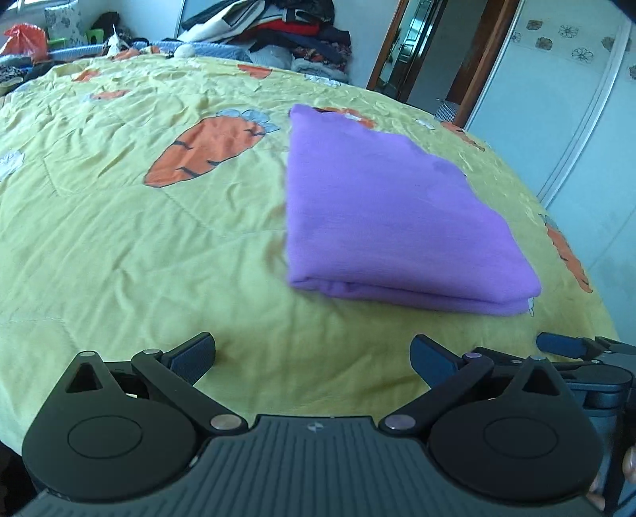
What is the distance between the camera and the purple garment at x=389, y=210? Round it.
About 0.24 metres

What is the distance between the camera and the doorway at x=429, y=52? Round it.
About 2.95 metres

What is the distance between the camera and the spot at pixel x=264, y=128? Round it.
About 0.35 metres

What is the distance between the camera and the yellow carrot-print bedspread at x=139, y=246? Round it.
About 0.18 metres

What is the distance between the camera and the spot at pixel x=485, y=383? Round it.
About 0.08 metres

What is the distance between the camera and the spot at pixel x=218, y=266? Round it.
About 0.18 metres

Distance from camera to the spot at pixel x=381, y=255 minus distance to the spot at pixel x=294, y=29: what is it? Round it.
About -1.28 metres

